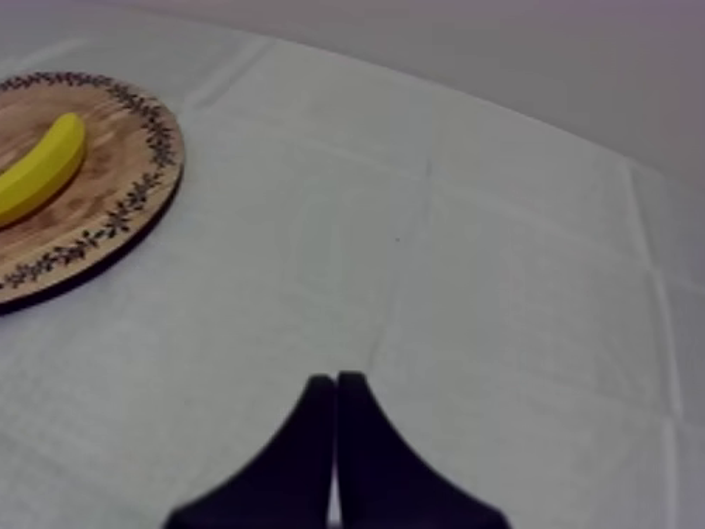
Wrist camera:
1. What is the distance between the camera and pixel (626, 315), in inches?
15.7 inches.
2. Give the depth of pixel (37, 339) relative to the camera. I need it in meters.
0.277 meters.
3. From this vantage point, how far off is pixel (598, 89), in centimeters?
56.8 centimeters.
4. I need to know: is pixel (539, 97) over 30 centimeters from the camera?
Yes.
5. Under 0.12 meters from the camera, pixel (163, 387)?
No.
